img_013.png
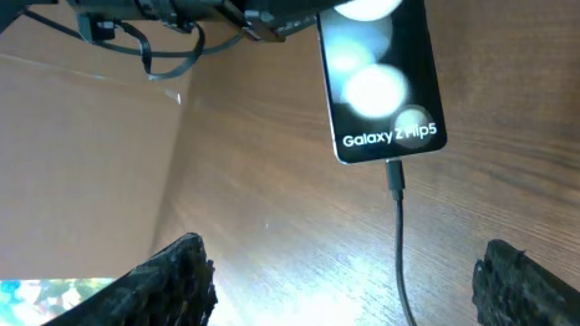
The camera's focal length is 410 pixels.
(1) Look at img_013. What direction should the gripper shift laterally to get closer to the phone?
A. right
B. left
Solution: A.
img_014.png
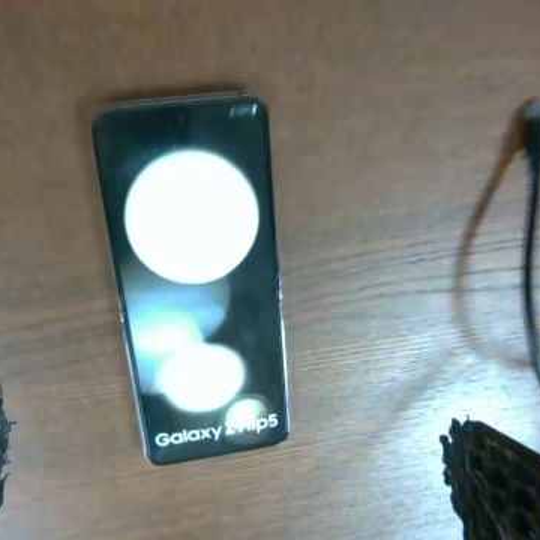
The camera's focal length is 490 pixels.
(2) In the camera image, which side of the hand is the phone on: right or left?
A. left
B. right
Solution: A.
